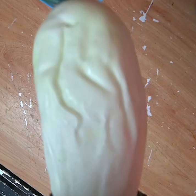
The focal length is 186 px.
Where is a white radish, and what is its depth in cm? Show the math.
Position in the image: (89, 105)
Edge pixels: (42, 138), (147, 124)
Size in pixels = √((147 - 42)² + (138 - 124)²) = 106 px
Real size ≈ 4.1 cm
Distance from the camera = focal length × real size / size in pixels = 186 × 4.1 / 106 = 7.2 cm
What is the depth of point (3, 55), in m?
0.322
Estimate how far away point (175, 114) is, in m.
0.321
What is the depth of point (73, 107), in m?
0.067
